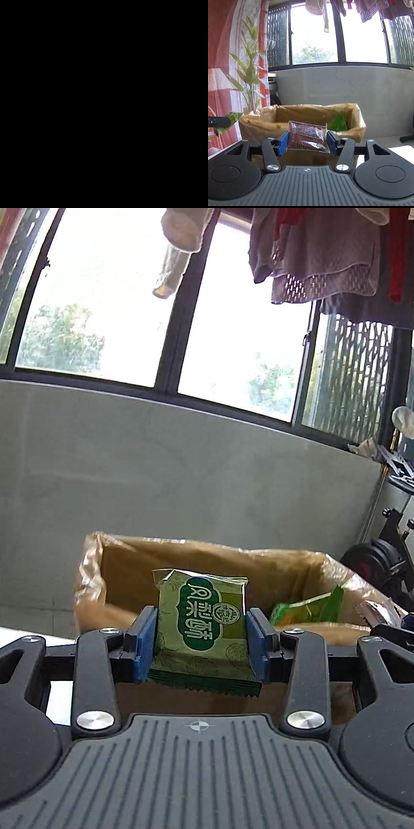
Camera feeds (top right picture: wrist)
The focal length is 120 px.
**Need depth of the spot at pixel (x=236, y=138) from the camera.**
I'd say 61.8 centimetres.

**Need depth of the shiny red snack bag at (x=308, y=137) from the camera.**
I'd say 13.4 centimetres.

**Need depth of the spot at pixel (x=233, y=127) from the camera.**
I'd say 60.0 centimetres.

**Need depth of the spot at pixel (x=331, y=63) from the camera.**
I'd say 157.4 centimetres.

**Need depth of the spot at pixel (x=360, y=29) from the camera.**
I'd say 141.6 centimetres.

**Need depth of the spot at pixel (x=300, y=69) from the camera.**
I'd say 156.0 centimetres.

